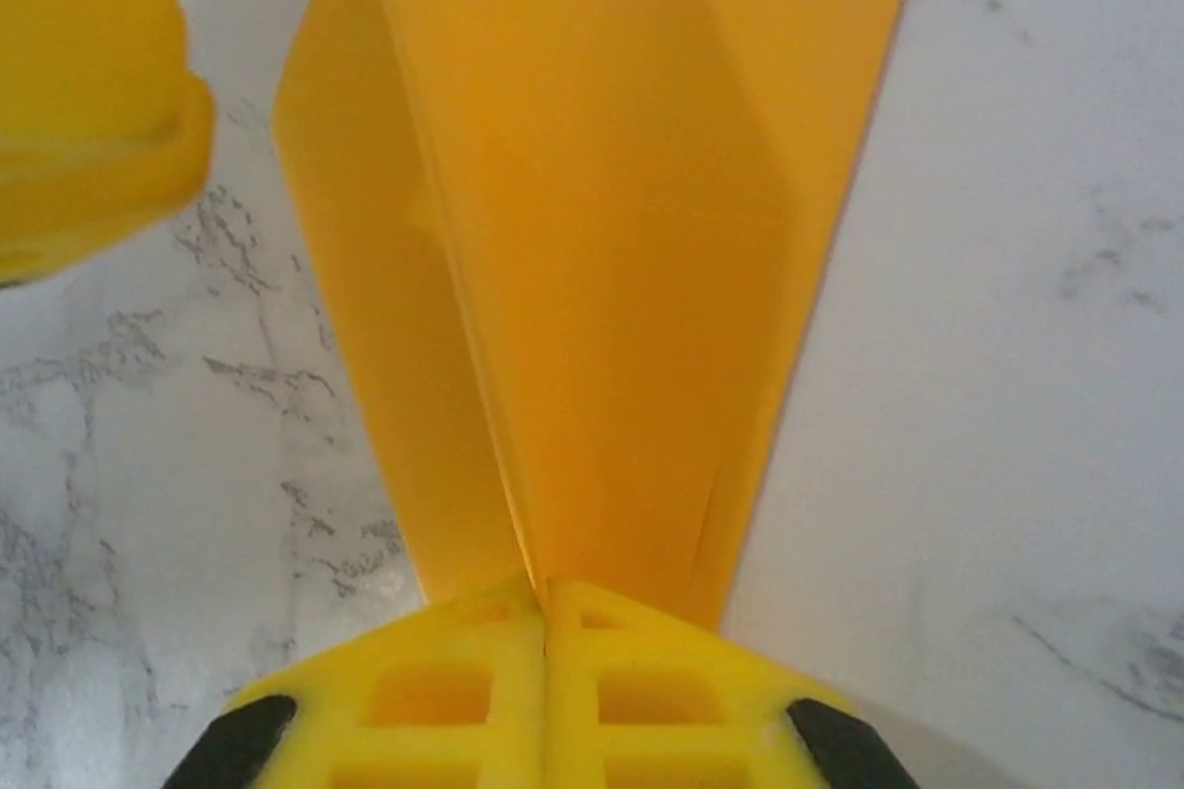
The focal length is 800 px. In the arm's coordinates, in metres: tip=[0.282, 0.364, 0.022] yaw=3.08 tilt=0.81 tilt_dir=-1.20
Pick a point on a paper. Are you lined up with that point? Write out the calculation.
Paper: pixel (643, 125)
Going straight down, the gripper lands at: (572, 613)
Offset right in the image ~ 0.013 m
Offset up in the image ~ 0.064 m
Image right, in the arm's axes = (cos(yaw), sin(yaw)) = (cos(3.08), sin(3.08)) = (-0.998, 0.062)
Image up, in the arm's axes = (-sin(yaw), cos(yaw)) = (-0.062, -0.998)
Move = offset right * image right + offset up * image up = 0.013 * (-0.998, 0.062) + 0.064 * (-0.062, -0.998) = (-0.017, -0.063) m
Goal = tip + move = (0.282, 0.364) + (-0.017, -0.063) = (0.265, 0.301) m
Distance to move = sqrt((-0.017)**2 + (-0.063)**2) = 0.065 m
Lined up (within 0.02 m)? 0.065 >= 0.02, so no
